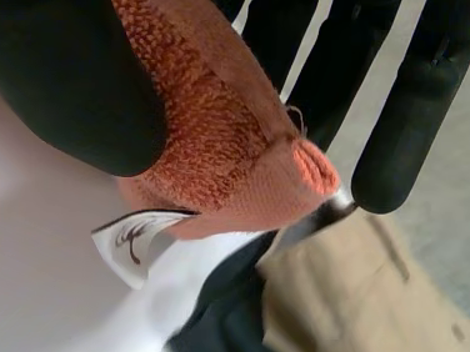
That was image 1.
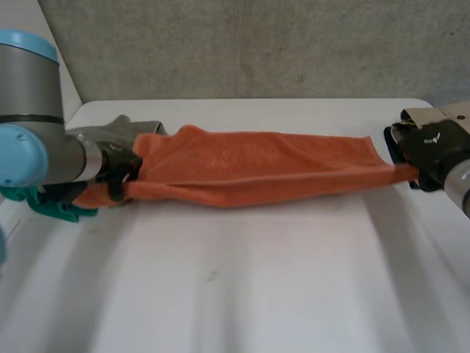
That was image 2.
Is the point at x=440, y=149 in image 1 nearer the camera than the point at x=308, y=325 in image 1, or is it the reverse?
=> The point at x=308, y=325 in image 1.
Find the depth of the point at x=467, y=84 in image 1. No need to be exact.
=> 61 centimeters.
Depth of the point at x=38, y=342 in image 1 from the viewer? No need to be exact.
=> 25 centimeters.
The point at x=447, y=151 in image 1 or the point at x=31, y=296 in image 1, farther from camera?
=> The point at x=447, y=151 in image 1.
